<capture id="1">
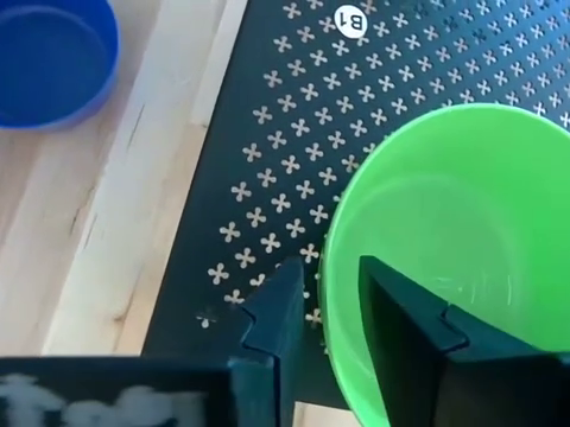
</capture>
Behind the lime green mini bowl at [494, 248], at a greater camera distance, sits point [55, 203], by 11.7 cm.
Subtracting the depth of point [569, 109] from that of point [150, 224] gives 10.0 cm.
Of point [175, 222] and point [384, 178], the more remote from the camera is point [175, 222].
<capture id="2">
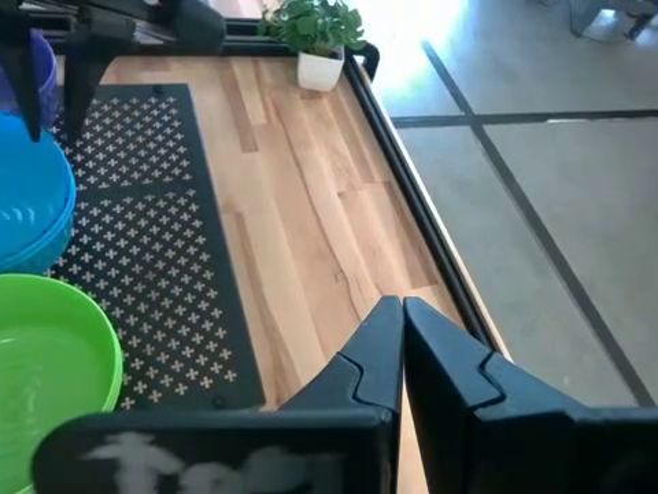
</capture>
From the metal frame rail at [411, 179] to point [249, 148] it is 23.3 cm.
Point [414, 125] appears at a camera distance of 206.7 cm.
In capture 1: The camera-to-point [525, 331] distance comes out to 15.3 cm.
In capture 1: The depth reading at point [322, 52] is 16.1 cm.
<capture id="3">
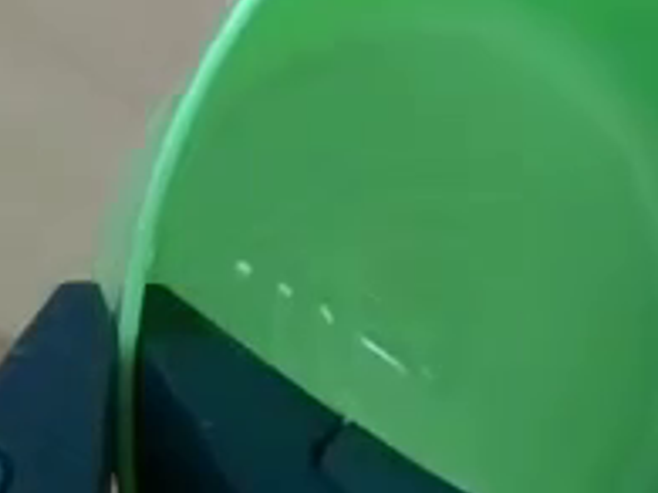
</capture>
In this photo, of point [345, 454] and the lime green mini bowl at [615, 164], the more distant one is the lime green mini bowl at [615, 164].
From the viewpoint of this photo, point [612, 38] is 15.9 cm away.
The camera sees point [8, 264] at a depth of 21.0 cm.
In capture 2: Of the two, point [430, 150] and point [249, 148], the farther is point [430, 150].
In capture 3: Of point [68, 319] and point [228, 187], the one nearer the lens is point [68, 319].
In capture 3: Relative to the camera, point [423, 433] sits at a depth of 16.1 cm.
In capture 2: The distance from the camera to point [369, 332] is 8.4 cm.
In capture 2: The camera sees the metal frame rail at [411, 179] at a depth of 64.9 cm.
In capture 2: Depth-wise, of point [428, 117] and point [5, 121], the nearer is point [5, 121].
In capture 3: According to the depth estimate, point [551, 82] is 16.1 cm from the camera.
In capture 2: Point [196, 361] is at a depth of 31.7 cm.
